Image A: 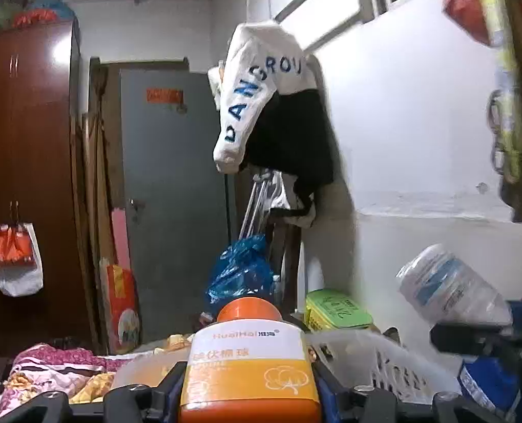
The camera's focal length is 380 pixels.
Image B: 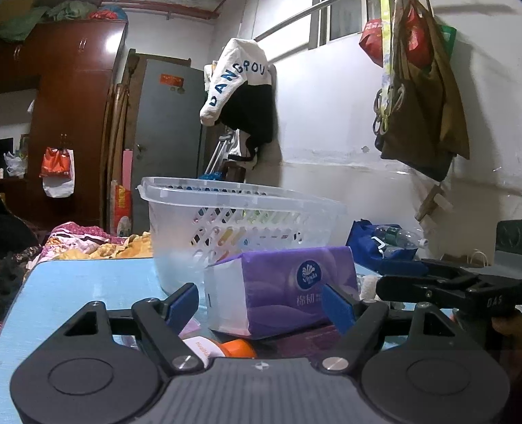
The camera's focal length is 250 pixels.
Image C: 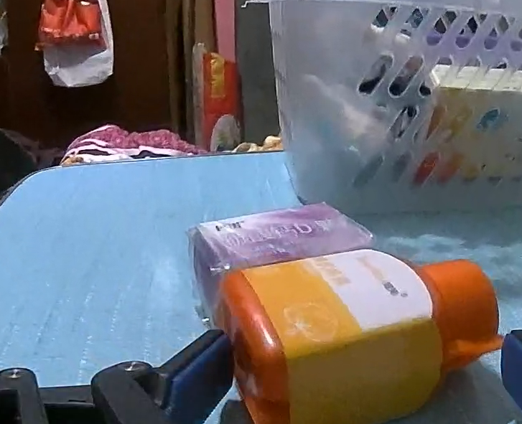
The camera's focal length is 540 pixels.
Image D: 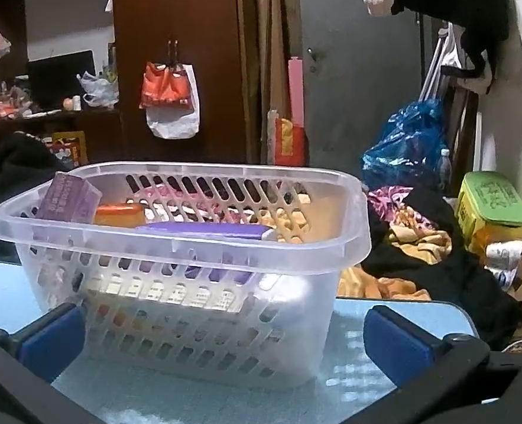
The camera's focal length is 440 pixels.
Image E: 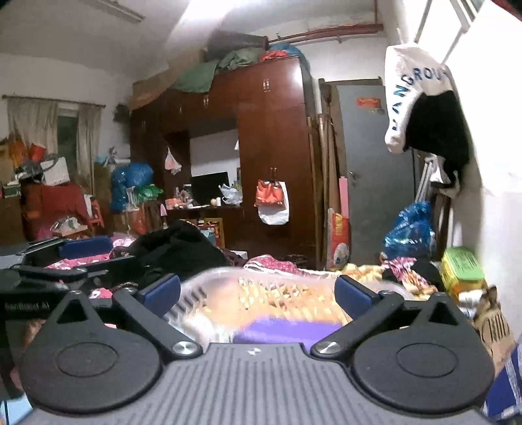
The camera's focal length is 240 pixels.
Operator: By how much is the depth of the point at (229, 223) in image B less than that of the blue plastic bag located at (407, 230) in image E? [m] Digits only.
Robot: 0.98
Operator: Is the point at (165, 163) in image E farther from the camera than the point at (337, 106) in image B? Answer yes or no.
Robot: yes
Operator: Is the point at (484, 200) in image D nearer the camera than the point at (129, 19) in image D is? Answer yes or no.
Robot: yes
